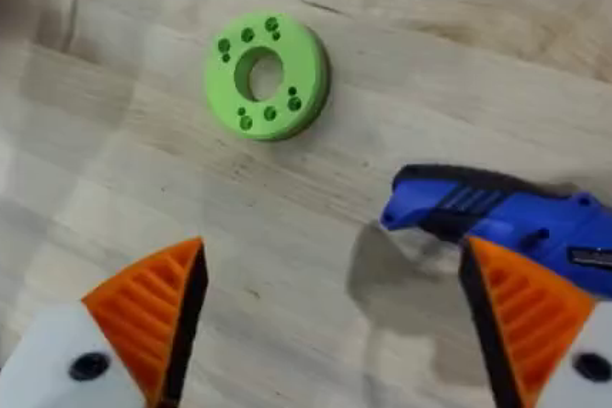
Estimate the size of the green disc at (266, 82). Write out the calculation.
Physical span ≈ 8.5 cm
Edges: (266, 13), (266, 139)
Span in the image = 139 - 13 = 126 px
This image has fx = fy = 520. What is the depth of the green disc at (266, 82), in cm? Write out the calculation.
Depth = focal length · physical span / span in the image = 520 · 8.5 / 126 = 35.1 cm
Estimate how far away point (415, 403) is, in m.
0.354
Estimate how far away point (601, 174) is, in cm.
31.3
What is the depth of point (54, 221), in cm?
44.9
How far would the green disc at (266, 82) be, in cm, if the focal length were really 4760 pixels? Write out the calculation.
Depth = focal length · physical span / span in the image = 4760 · 8.5 / 126 = 321.1 cm
